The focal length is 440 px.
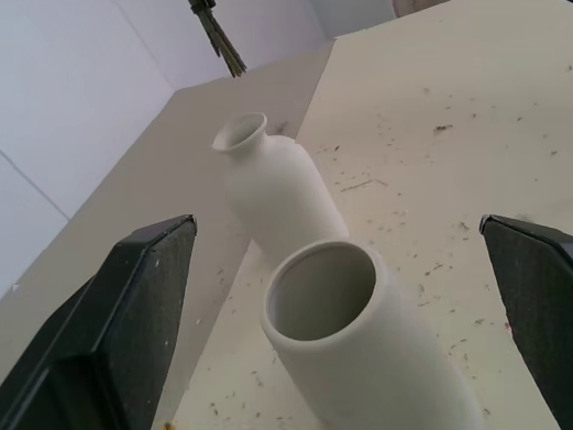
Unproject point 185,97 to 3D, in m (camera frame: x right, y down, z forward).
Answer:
(-0.215, -0.251, 0.919)

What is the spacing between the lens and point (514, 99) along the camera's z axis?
424 millimetres

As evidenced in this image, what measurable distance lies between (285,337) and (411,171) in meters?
0.293

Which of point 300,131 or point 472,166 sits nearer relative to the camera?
point 472,166

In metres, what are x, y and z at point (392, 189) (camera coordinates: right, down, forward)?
(0.101, -0.024, 0.410)

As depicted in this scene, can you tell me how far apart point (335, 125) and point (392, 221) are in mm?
207

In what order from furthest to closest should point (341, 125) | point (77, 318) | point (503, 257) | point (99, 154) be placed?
1. point (99, 154)
2. point (341, 125)
3. point (503, 257)
4. point (77, 318)

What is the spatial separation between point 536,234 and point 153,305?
71 mm

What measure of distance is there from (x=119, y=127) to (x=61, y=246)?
0.908 feet

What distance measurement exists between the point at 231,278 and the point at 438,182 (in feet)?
0.701

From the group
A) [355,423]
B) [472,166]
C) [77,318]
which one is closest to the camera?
[77,318]

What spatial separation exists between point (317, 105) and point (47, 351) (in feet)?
1.942

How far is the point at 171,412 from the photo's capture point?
0.339 meters

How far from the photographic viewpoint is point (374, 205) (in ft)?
1.331

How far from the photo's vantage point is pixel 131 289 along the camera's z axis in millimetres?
69

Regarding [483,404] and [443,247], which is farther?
[443,247]

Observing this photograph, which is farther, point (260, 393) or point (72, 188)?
point (72, 188)

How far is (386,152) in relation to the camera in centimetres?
45.8

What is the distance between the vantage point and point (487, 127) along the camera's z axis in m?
0.413

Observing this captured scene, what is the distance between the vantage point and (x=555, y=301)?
72 mm

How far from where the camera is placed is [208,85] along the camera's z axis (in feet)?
3.016

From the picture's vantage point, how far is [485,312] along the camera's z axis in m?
0.281

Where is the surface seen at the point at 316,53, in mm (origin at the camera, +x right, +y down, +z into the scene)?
(55, -296, 781)
